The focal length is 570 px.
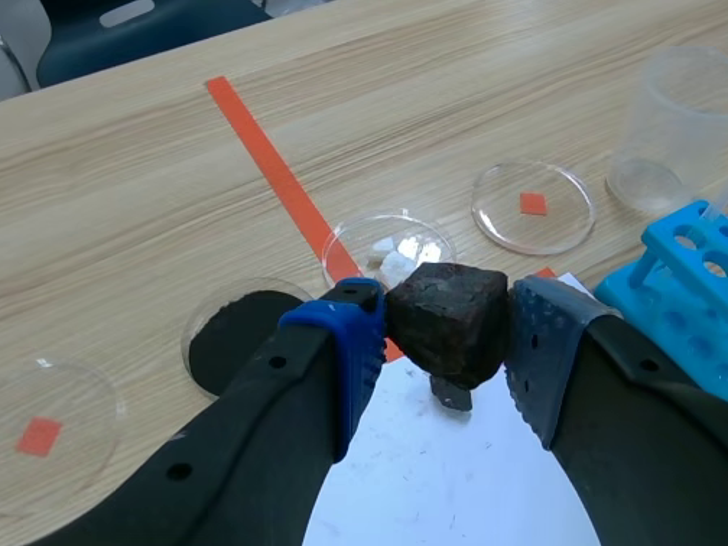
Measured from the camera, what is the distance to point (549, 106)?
19.43 inches

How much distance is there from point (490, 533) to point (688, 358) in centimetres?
16.0

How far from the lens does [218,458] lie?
0.079 m

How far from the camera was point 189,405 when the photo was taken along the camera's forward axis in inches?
13.13

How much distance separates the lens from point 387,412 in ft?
1.071

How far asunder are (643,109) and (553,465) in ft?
0.782

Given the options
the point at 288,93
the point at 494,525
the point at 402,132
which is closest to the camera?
the point at 494,525

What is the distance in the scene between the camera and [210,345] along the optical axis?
0.357 m

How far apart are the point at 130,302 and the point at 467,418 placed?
229 mm

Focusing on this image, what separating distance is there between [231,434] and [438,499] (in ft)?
0.786

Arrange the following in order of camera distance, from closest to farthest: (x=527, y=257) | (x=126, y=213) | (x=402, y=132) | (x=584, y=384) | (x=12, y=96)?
(x=584, y=384)
(x=527, y=257)
(x=126, y=213)
(x=402, y=132)
(x=12, y=96)

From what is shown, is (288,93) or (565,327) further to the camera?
(288,93)

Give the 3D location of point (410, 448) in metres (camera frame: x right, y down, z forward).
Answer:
(0.026, 0.099, 0.313)

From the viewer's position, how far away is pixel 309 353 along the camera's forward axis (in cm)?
10.6

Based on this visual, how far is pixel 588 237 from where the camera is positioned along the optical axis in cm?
40.4

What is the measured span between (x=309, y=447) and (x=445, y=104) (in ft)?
1.428

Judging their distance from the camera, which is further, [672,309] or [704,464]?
[672,309]

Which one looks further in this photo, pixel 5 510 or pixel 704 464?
pixel 5 510

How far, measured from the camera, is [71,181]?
45.0cm

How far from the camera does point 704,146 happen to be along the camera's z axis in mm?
360

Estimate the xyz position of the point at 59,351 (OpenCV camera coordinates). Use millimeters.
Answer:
(-188, 49, 359)

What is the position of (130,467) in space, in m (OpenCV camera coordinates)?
(-0.128, 0.107, 0.313)

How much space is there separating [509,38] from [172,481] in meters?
0.566
